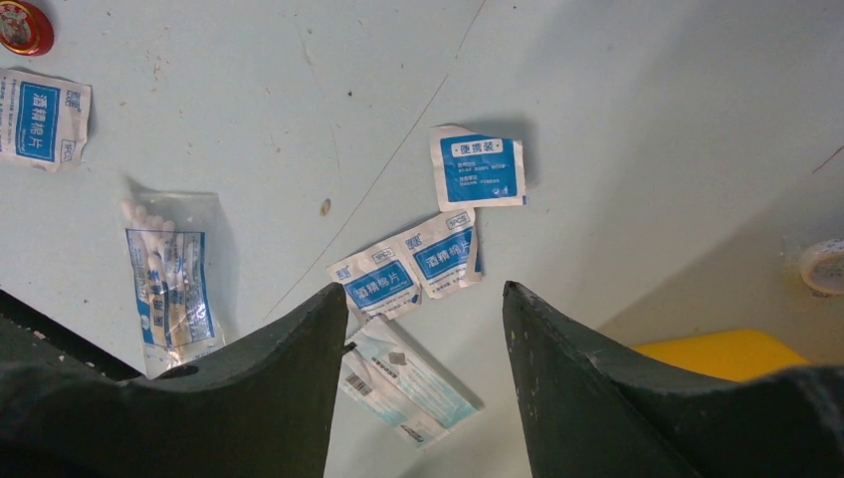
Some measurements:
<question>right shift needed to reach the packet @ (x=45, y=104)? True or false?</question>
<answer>false</answer>
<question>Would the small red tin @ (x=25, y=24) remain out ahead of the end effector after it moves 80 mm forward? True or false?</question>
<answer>true</answer>
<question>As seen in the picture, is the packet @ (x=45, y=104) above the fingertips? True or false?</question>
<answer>true</answer>
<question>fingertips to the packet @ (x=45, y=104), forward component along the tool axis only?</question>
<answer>approx. 120 mm</answer>
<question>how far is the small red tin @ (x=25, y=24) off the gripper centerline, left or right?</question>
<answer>left 201 mm</answer>
